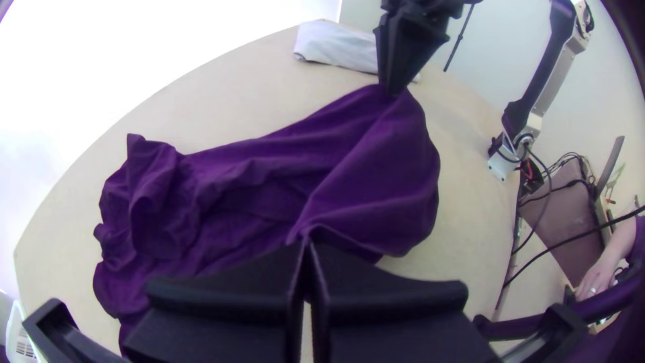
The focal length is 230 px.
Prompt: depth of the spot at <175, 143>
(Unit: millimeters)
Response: 339 millimeters.

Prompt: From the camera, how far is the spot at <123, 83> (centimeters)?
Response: 40.9 centimeters.

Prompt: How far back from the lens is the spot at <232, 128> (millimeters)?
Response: 361 millimeters.

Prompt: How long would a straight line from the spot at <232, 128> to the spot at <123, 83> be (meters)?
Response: 0.384 meters.

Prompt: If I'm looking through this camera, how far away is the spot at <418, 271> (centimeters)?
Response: 25.9 centimeters.

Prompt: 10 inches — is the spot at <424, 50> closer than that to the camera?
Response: Yes.

